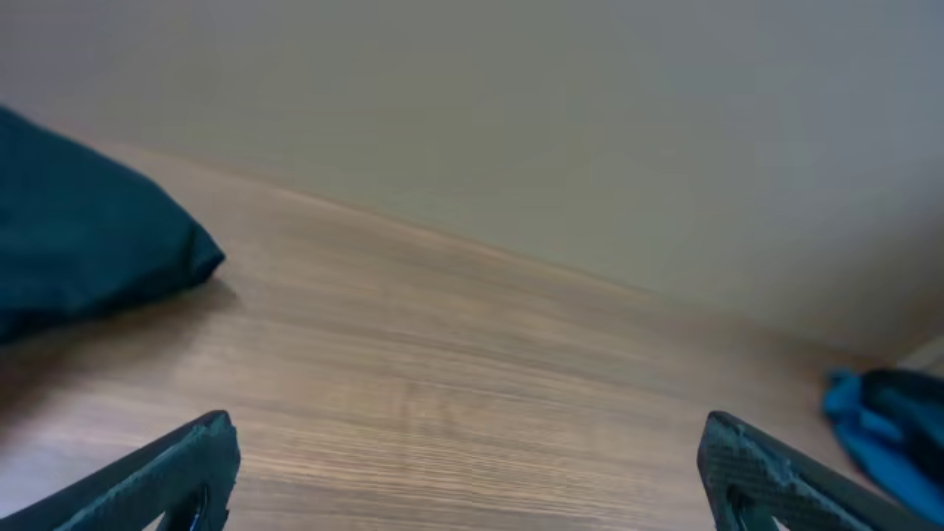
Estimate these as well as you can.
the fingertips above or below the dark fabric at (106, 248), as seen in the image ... below
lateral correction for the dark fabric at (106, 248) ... left
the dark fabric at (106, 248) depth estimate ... 306 mm
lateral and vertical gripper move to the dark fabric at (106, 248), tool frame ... 236 mm to the left, 52 mm down
